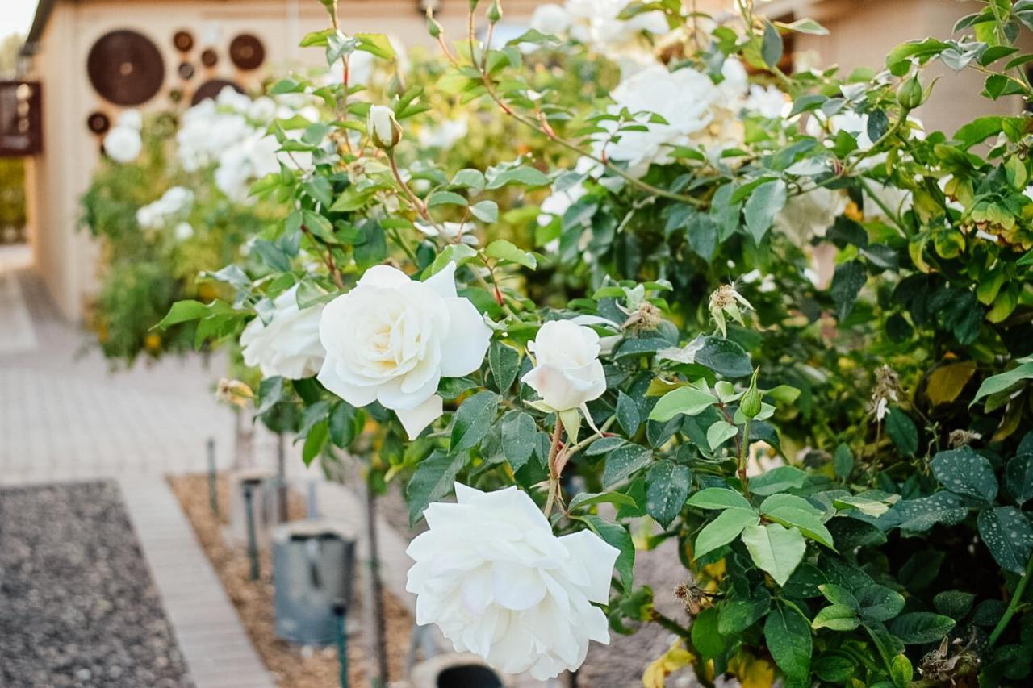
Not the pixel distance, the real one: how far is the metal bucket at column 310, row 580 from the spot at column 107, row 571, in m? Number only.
0.881
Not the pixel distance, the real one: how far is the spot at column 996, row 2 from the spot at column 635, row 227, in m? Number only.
0.714
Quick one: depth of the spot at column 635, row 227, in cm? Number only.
292.4
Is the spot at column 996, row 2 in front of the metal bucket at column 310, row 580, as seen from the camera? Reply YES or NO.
YES
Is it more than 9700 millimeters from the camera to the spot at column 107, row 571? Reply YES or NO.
NO
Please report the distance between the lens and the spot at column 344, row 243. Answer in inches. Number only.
106.9
